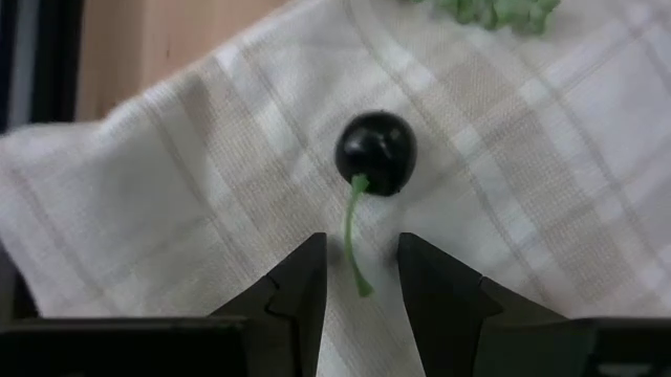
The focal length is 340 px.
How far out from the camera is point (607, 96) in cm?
11.3

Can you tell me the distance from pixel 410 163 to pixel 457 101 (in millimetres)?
33

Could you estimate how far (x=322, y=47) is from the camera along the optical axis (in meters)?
0.117

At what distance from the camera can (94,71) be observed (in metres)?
0.131

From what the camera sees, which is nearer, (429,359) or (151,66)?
(429,359)

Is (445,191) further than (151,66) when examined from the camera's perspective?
No

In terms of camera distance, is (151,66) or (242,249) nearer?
(242,249)

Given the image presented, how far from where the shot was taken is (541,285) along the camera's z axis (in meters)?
0.110

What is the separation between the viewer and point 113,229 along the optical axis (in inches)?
3.87

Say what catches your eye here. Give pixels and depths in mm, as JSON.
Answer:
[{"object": "green stem", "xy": [349, 237], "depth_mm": 106}, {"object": "dark cherry", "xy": [374, 152], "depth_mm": 95}]

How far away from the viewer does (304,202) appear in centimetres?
11.1

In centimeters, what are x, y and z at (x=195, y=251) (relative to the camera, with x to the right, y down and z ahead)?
(-4.4, 1.9, 10.5)

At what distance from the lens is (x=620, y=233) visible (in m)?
0.110

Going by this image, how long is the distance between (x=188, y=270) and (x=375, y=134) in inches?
2.75

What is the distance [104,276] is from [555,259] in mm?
139

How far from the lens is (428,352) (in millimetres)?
82

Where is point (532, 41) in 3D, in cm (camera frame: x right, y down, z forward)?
(6.6, -5.1, 11.4)
